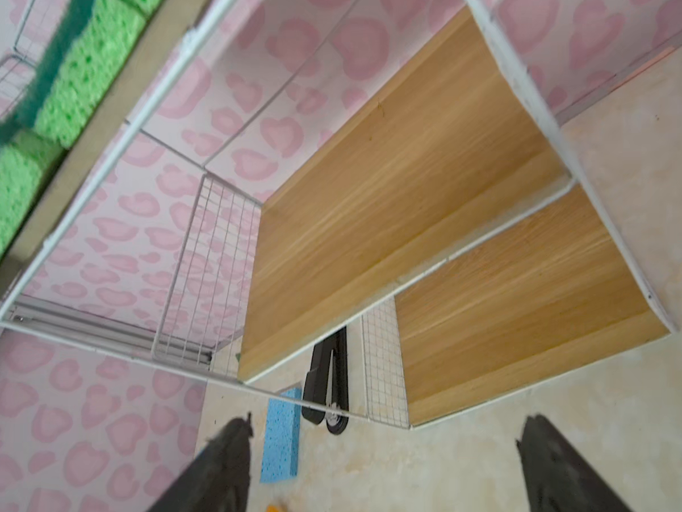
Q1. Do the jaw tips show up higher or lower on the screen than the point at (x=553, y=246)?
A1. The jaw tips are lower in the picture.

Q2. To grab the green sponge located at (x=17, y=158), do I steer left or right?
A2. Looks like left.

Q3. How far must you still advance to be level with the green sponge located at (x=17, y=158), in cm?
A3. Estimated 8.4 cm.

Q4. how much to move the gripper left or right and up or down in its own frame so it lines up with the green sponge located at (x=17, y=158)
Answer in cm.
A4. It's 14.2 cm left and 4.1 cm up in the gripper's frame.

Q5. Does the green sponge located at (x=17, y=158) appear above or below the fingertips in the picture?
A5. The green sponge located at (x=17, y=158) appears above the fingertips in the picture.

